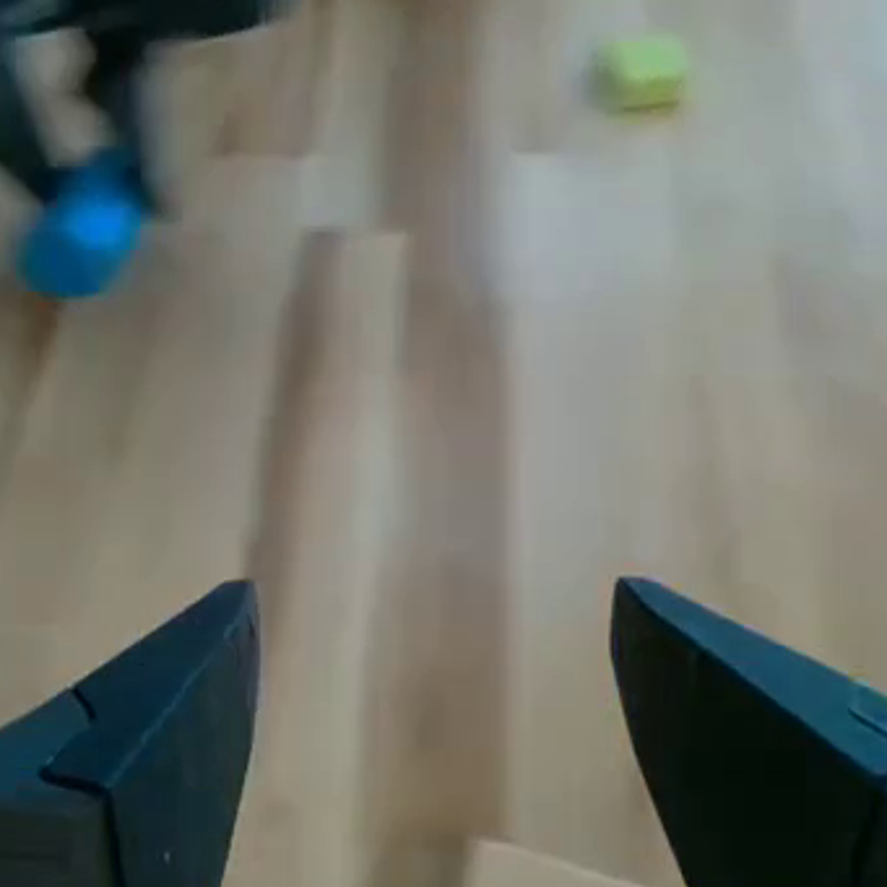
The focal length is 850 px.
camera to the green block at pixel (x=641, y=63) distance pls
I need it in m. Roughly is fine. 0.37 m
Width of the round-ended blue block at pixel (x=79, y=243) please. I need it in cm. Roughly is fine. 3 cm
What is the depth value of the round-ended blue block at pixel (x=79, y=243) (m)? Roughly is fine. 0.29 m
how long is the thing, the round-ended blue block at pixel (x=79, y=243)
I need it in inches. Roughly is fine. 2 in
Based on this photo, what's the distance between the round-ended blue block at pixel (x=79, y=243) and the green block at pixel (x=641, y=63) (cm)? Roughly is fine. 25 cm
